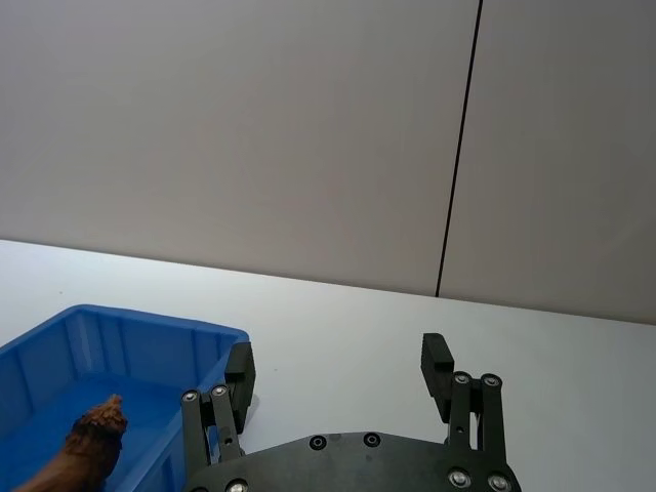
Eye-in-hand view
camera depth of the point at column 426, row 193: 539 millimeters
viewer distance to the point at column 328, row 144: 544 millimeters
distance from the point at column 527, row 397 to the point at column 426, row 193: 271 millimeters
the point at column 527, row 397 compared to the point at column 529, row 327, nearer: The point at column 527, row 397
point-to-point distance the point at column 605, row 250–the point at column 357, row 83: 381 millimeters
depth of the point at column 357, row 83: 512 millimeters
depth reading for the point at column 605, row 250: 511 millimeters
